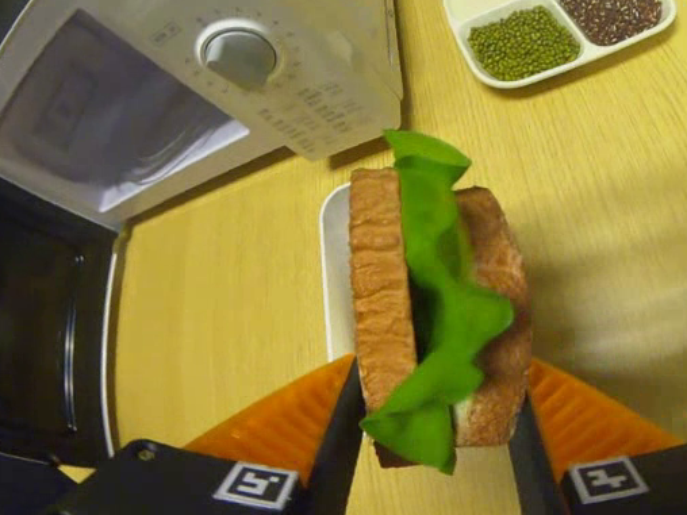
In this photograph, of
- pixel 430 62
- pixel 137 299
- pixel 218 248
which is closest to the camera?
pixel 430 62

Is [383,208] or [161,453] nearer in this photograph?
[161,453]

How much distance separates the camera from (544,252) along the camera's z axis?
0.217 m

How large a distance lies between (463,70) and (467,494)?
0.323 m

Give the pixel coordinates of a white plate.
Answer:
[334, 264]

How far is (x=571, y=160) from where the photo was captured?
21.8 centimetres

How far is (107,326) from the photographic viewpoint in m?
0.472

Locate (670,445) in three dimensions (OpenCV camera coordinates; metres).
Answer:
(0.074, 0.059, 0.075)

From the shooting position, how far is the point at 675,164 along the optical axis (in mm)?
178

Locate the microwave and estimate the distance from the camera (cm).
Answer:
[192,33], 18.7 cm

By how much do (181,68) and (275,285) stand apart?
7.52 inches

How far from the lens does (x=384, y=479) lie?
24.0 cm

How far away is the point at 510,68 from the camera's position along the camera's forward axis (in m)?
0.245

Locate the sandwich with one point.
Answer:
(437, 304)

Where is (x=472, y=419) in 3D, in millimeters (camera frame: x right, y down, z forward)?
(34, 55, 114)

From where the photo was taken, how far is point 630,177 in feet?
0.636

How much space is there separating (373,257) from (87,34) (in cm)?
28.0

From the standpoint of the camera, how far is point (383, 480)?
240mm

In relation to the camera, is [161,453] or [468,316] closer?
[161,453]

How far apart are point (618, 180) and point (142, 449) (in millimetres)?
248
